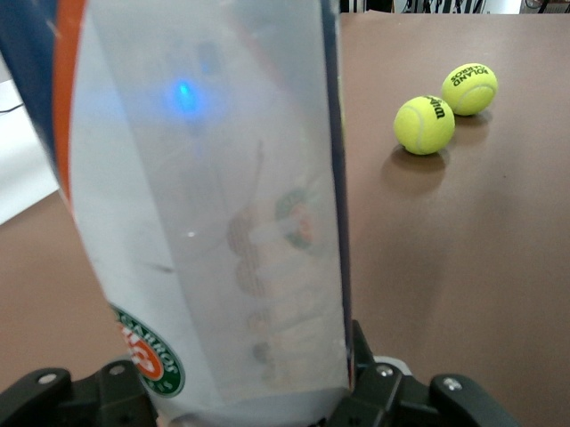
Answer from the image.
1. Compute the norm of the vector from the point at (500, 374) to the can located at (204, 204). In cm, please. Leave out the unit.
23.6
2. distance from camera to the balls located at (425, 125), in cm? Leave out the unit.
37.4
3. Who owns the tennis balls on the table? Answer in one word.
Unknown
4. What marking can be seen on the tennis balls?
The tennis balls have dark printed lettering on them.
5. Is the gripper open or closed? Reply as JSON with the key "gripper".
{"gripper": "open"}
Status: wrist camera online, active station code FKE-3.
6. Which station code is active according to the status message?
The active station code is FKE-3.
